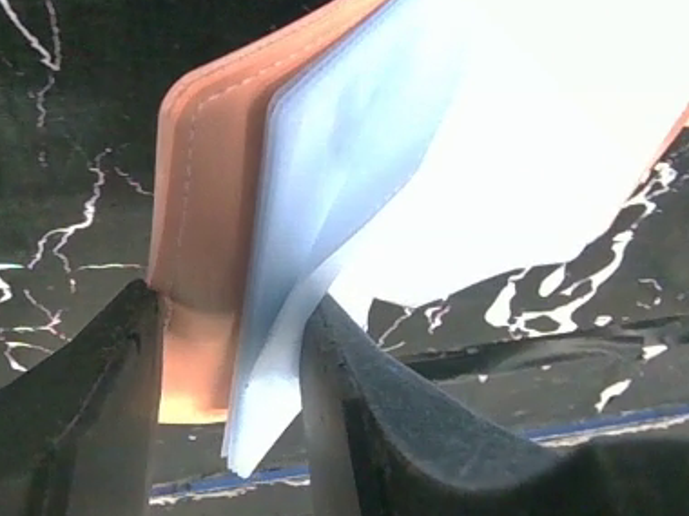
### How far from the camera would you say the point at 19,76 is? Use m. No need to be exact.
0.15 m

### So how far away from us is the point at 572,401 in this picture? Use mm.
369 mm

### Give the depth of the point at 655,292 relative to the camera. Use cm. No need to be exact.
30 cm

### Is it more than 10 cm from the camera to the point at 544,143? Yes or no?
yes

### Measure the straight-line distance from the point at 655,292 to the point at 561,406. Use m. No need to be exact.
0.09 m

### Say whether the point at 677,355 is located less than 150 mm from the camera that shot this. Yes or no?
no

